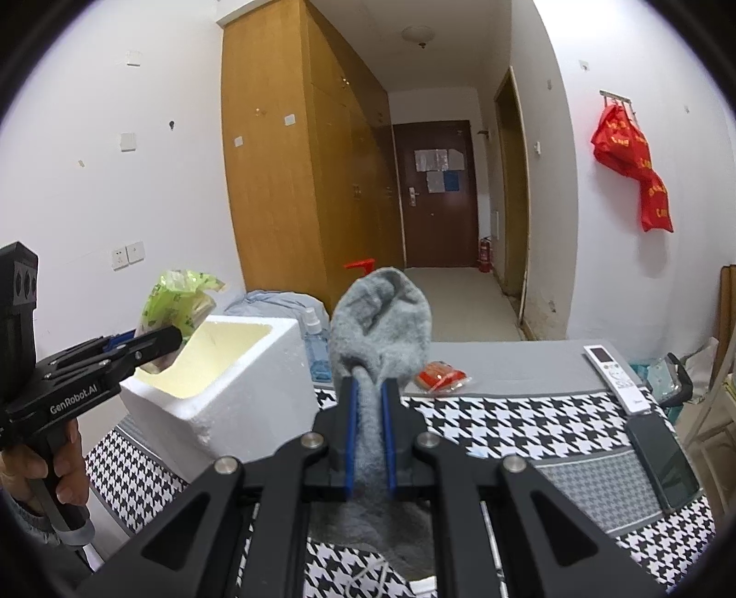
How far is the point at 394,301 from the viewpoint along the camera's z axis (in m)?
0.15

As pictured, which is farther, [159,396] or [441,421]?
[441,421]

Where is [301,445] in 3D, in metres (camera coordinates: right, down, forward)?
(-0.021, 0.041, 0.078)

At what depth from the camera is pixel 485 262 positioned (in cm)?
339.6

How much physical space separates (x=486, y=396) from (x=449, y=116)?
3840mm

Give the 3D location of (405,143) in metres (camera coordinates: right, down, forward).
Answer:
(0.501, -2.259, 3.254)

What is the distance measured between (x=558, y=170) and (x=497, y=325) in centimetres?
134.4

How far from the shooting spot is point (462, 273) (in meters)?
3.48

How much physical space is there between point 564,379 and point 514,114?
2.61 metres

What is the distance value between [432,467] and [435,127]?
13.077 feet

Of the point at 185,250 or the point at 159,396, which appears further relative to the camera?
the point at 185,250

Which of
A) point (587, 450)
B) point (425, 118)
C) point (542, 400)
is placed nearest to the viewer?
point (587, 450)

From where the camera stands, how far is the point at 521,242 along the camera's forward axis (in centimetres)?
236.3

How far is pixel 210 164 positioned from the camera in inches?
49.96

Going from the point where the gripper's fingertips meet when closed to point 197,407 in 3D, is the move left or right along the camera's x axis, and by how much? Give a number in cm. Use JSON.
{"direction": "left", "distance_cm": 12.7}

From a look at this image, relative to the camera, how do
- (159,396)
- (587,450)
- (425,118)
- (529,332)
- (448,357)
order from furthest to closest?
(425,118), (529,332), (448,357), (587,450), (159,396)

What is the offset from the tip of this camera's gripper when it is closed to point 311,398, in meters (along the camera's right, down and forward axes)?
(-0.071, 0.068, 0.202)

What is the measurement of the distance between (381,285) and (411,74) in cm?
360.7

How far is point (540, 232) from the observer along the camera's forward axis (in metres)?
1.49

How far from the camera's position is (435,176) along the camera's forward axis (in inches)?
131.68

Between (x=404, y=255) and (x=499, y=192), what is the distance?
5.463 ft

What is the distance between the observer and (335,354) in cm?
13.3

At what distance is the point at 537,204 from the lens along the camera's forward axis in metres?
1.50

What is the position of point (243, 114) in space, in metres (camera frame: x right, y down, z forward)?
(-0.724, -1.152, 1.218)

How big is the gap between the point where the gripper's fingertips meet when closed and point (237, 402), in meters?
0.14

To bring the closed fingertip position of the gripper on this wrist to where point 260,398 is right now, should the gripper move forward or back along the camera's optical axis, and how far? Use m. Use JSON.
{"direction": "forward", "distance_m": 0.110}

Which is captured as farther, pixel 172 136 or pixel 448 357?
pixel 172 136
